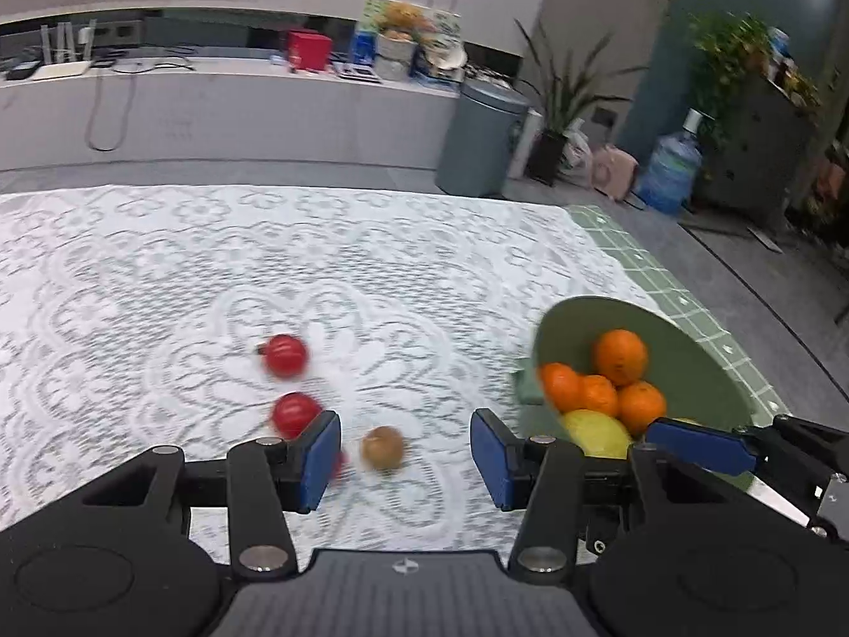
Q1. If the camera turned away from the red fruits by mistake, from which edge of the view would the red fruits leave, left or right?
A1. left

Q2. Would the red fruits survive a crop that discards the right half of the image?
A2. yes

